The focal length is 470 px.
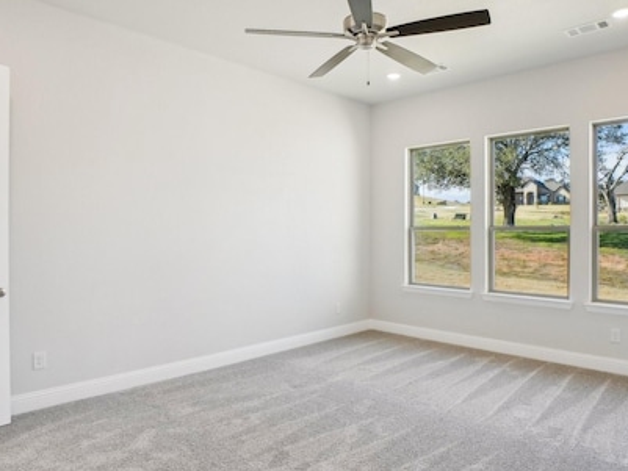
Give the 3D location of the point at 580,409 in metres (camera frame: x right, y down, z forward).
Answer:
(2.04, 1.33, 3.50)

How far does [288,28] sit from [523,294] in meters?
3.65

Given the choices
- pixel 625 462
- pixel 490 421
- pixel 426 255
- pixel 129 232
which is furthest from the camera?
pixel 426 255

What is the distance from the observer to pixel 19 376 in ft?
11.6

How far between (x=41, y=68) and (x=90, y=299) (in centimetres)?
183

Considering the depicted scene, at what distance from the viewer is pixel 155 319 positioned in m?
4.28

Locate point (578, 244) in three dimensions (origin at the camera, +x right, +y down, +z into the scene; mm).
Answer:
(2679, 95, 4619)

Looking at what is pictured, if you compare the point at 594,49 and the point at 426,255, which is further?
the point at 426,255

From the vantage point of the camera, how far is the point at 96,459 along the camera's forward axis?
2830mm

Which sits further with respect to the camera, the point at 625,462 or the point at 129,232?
the point at 129,232

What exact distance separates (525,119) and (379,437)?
12.1ft

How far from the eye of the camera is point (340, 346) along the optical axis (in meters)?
5.46

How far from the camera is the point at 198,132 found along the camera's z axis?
14.9 feet

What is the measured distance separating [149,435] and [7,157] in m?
2.13

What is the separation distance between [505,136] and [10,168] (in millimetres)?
4727

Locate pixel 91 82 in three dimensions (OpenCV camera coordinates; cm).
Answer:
(-180, -125, 388)

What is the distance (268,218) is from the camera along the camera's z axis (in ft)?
17.1

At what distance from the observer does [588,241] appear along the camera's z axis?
15.0ft

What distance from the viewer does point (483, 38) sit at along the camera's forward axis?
13.4ft

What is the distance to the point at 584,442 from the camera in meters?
2.96

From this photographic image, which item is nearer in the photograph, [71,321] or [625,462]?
[625,462]

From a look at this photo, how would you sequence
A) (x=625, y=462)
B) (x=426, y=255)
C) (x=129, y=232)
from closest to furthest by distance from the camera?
1. (x=625, y=462)
2. (x=129, y=232)
3. (x=426, y=255)

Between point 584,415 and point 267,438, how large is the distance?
2326 mm
